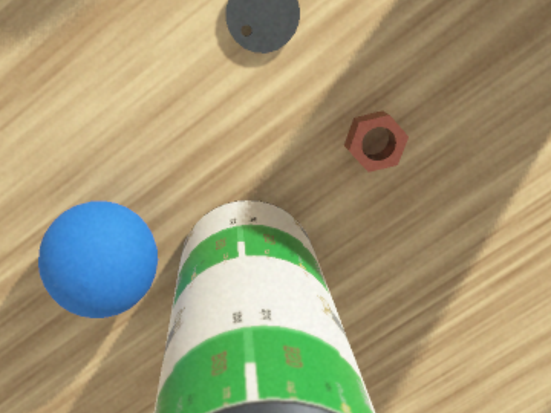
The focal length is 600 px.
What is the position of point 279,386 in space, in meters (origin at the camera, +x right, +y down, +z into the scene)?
(0.001, 0.035, 0.117)

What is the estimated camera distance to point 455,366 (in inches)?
10.50

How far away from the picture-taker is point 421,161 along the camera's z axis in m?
0.236

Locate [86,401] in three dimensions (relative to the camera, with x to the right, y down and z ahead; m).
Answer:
(-0.084, 0.086, 0.258)

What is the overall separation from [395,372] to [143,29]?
17.7 cm

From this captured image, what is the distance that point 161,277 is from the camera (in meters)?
0.242

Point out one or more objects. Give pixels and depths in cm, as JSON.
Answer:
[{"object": "can", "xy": [277, 378], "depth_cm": 11.9}, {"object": "nut", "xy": [391, 147], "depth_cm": 22.7}, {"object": "ball", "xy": [98, 259], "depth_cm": 19.4}]

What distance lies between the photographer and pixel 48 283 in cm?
20.0

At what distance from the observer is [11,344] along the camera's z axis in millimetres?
246

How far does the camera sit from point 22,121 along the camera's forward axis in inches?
8.58

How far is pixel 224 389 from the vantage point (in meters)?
0.117

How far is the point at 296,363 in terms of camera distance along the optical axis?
0.125 m

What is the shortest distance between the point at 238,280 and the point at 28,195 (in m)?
0.110
